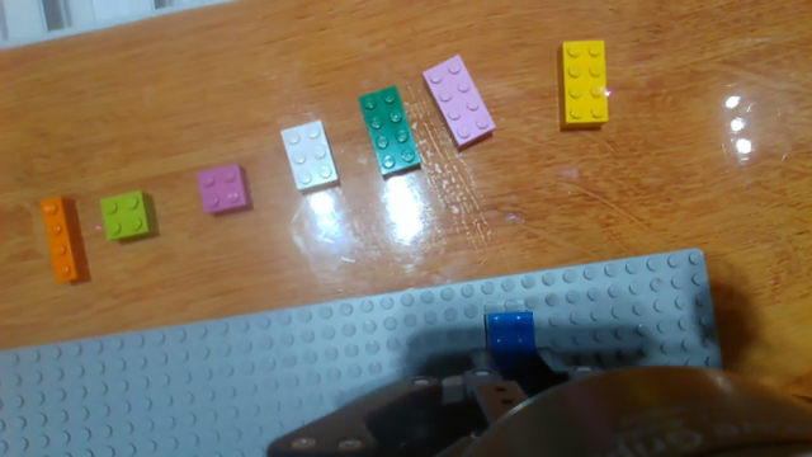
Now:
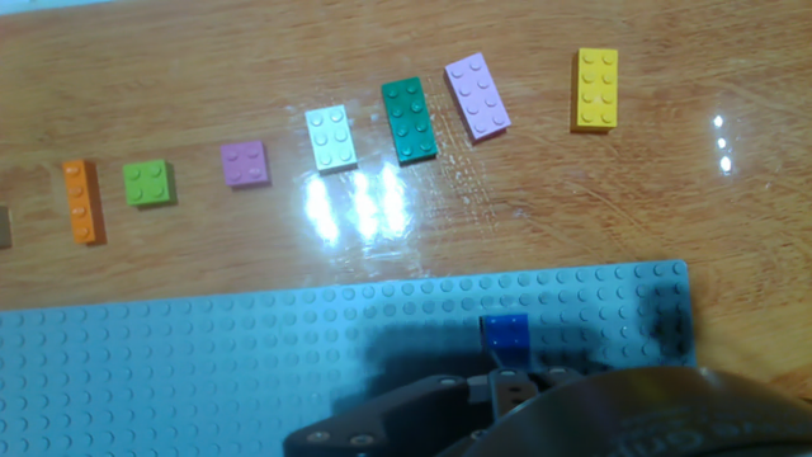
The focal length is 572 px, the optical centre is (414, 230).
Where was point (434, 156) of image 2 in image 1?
[418, 166]
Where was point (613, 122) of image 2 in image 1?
[604, 117]
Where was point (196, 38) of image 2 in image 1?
[167, 64]
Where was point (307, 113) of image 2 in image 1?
[283, 132]
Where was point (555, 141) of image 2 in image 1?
[544, 141]
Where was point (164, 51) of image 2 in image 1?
[136, 80]
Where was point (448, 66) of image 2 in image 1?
[426, 72]
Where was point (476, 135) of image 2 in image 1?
[460, 141]
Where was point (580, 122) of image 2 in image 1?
[569, 119]
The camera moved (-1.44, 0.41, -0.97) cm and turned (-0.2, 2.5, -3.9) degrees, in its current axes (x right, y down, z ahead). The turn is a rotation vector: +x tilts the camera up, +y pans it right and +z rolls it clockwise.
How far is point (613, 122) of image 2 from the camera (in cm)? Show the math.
Same point in image 1: (604, 117)
Lens distortion: small
Corrected for the turn = (604, 117) rotated by (0.2, -2.5, 3.9) degrees = (584, 129)
Parallax in x = 584 − 613 = -29 px
Pixels from centre = 584 − 414 = 170 px
Depth = (focal length × move right − pixels from centre × move ahead) / parallax = (572 × (-1.44) − 170 × (-0.97)) / (-29) = (-823.68 − (-164.9)) / (-29) = -658.78 / (-29) = 22.7 cm
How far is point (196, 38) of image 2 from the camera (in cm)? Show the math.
Same point in image 1: (167, 64)
Lens distortion: small
Corrected for the turn = (167, 64) rotated by (0.2, -2.5, 3.9) degrees = (149, 41)
Parallax in x = 149 − 196 = -47 px
Pixels from centre = 149 − 414 = -265 px
Depth = (focal length × move right − pixels from centre × move ahead) / parallax = (572 × (-1.44) − (-265) × (-0.97)) / (-47) = (-823.68 − 257.05) / (-47) = -1080.73 / (-47) = 23.0 cm
